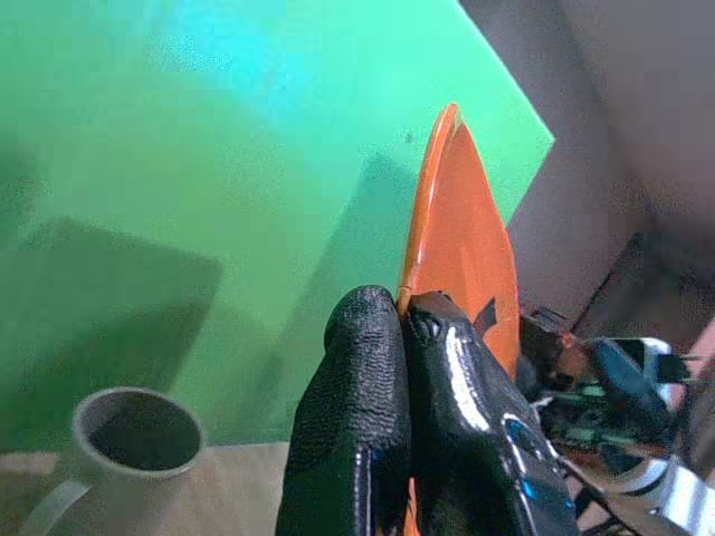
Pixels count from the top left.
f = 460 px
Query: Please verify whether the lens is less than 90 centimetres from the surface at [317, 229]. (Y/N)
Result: Y
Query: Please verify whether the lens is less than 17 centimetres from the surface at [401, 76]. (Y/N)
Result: N
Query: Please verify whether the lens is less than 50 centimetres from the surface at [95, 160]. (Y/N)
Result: Y
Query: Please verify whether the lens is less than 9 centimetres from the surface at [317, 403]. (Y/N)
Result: Y
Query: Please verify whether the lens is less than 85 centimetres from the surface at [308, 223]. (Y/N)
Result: Y
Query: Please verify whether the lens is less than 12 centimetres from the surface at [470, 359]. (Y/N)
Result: Y
